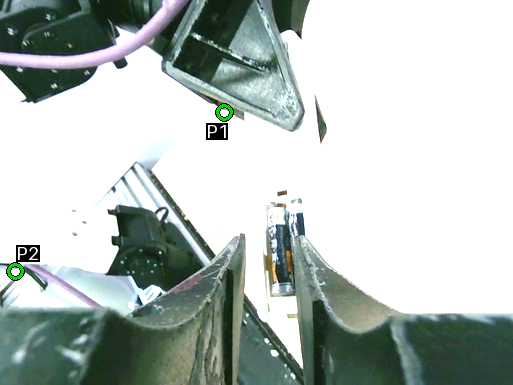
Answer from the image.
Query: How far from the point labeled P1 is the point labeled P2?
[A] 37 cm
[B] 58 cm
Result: [B]
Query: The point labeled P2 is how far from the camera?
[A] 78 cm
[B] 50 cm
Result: [A]
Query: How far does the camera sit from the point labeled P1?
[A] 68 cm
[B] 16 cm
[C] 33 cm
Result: [A]
